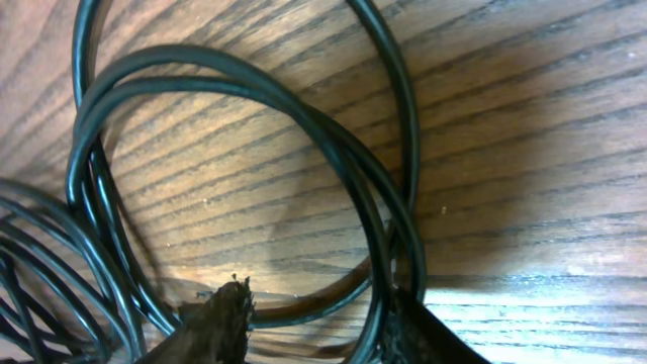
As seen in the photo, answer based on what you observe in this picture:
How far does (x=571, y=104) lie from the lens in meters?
0.072

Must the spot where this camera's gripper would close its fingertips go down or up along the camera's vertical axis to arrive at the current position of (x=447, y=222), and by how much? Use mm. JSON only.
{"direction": "up", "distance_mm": 23}

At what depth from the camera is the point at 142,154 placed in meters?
0.125

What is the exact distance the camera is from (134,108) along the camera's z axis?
0.119 meters

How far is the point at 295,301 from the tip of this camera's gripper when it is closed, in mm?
29

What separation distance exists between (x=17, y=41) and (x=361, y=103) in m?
0.143

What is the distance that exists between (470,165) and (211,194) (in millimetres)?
86

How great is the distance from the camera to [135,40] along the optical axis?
0.109 m

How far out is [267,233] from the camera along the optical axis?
0.376 feet

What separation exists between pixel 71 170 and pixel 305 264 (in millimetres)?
101

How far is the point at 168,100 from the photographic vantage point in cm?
11.2

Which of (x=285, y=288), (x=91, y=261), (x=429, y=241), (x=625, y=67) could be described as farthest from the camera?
(x=91, y=261)

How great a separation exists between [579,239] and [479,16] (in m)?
0.059

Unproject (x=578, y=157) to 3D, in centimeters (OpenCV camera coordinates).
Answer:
(5.9, -0.5, 7.5)

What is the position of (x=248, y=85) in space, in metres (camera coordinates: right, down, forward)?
(-0.021, -0.028, 0.096)

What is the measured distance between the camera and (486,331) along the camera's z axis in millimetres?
97

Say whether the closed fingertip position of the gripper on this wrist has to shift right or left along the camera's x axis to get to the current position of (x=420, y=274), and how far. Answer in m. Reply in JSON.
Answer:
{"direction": "right", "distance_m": 0.029}

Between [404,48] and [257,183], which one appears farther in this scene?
[257,183]

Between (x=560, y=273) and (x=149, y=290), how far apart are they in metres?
0.152

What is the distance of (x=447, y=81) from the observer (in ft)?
0.261

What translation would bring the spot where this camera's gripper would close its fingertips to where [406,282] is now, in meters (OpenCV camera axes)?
(0.026, -0.004, 0.005)

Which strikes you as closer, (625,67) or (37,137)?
(625,67)

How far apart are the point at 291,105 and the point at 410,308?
0.197ft

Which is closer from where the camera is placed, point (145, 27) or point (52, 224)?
point (145, 27)

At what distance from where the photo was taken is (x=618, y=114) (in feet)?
0.229

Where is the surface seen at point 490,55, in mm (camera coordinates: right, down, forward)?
(39, -29, 75)

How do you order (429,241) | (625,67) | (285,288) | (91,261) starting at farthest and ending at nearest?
(91,261) → (285,288) → (429,241) → (625,67)
